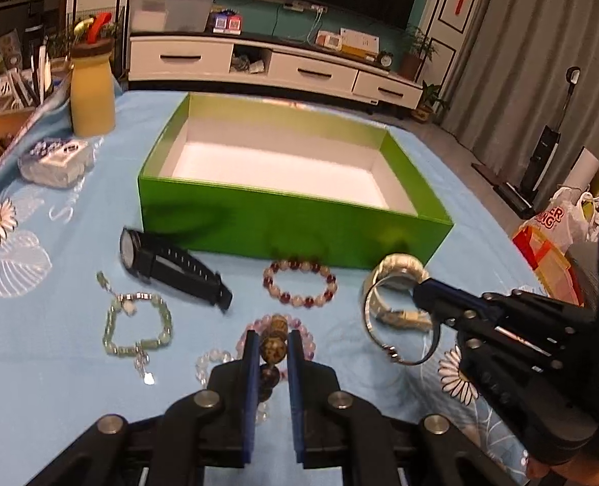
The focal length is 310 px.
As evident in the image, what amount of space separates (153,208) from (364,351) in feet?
0.663

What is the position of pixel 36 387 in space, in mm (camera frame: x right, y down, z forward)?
(-174, 96, 137)

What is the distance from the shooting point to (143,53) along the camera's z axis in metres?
1.375

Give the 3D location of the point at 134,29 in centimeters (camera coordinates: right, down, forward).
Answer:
(-88.3, -122.2, 127.2)

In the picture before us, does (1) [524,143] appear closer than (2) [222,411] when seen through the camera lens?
No

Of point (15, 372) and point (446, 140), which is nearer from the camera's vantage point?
point (15, 372)

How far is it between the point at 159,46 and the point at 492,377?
193.1 cm

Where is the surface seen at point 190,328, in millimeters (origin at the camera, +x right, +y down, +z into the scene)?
(-78, 62, 211)

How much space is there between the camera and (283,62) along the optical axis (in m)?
1.713

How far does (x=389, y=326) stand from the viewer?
0.261 meters

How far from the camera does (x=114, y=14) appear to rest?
1.303 metres

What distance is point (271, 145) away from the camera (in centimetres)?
41.4

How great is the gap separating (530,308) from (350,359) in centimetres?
14.0

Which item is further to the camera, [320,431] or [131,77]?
[131,77]

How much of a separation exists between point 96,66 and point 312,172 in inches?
13.16

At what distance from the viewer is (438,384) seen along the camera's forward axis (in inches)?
9.02

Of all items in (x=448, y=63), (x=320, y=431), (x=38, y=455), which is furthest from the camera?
(x=448, y=63)

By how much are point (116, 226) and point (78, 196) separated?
0.074 meters

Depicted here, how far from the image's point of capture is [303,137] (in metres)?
0.410

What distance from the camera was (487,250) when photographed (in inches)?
15.95

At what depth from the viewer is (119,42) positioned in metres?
1.369

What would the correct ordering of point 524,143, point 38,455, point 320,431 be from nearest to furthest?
point 320,431, point 38,455, point 524,143

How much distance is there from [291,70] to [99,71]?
1.699 meters
